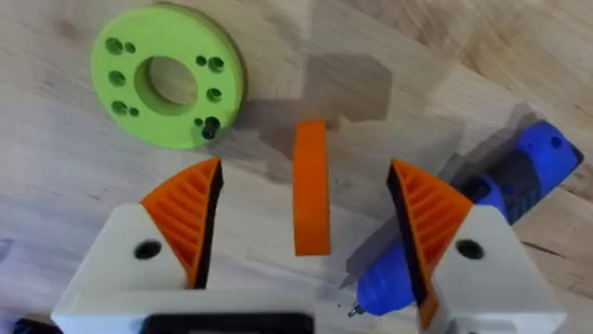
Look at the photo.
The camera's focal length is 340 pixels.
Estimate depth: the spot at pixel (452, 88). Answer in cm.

23.3 centimetres.

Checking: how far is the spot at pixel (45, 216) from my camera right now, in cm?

28.3 centimetres.

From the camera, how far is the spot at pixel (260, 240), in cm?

30.2 centimetres.

